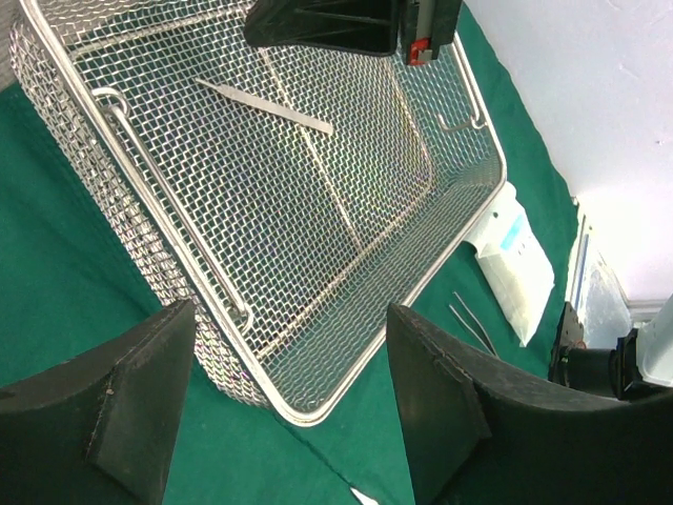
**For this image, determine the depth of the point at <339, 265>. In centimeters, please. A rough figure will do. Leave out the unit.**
36

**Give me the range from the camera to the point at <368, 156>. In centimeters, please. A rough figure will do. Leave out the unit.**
41

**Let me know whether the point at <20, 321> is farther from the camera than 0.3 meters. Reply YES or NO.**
NO

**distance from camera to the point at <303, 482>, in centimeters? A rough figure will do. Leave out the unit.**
31

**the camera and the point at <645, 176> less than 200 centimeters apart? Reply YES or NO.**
YES

